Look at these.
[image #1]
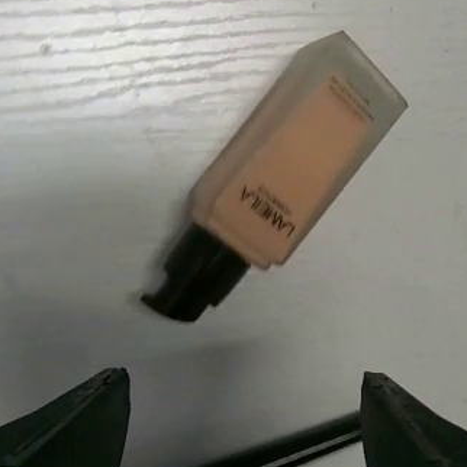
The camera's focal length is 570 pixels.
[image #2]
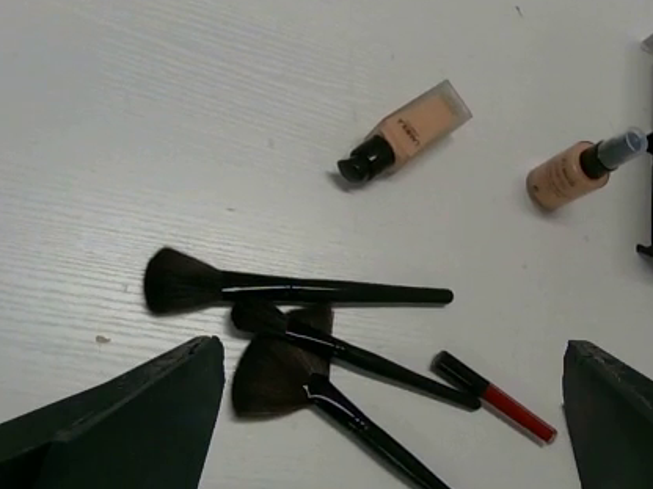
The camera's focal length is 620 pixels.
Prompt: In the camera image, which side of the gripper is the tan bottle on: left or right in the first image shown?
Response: right

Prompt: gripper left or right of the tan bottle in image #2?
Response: left

